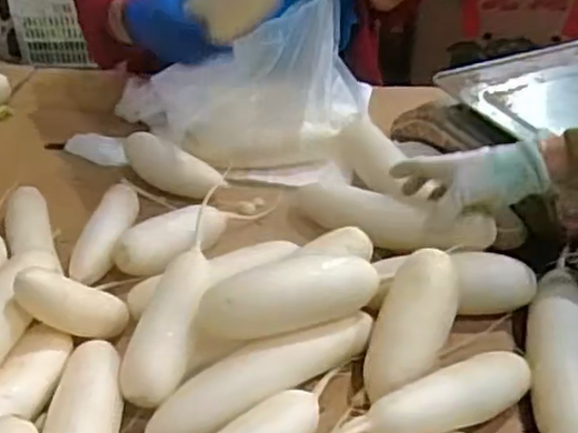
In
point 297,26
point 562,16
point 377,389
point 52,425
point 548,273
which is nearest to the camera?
point 52,425

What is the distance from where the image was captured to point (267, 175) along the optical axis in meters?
1.033

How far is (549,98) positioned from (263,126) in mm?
386

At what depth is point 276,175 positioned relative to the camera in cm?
104.1

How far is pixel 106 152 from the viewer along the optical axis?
107.8cm

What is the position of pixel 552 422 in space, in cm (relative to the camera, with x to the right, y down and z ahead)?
(23.1, 18.2, 67.1)

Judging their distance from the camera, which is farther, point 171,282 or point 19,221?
point 19,221

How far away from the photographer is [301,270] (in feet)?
2.280

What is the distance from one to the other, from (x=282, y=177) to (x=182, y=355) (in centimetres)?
41.1

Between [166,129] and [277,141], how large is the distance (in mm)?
183

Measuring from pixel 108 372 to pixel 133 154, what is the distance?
39.1cm

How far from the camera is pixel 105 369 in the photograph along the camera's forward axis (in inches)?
26.68

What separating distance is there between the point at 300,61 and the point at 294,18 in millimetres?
59

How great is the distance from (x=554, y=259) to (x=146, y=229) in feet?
1.538

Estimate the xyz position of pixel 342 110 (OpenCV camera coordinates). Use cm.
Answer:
(7.7, -15.3, 106.1)

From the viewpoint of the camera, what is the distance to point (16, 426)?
23.51 inches

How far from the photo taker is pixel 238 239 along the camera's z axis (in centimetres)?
92.0

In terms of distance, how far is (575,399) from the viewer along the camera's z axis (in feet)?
2.229

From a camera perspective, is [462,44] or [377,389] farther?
[462,44]

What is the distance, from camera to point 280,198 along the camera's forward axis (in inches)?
38.50

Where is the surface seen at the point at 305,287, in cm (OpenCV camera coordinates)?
(1.5, 6.6, 69.3)

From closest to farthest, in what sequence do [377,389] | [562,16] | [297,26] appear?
1. [377,389]
2. [297,26]
3. [562,16]

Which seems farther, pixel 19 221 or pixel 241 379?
pixel 19 221
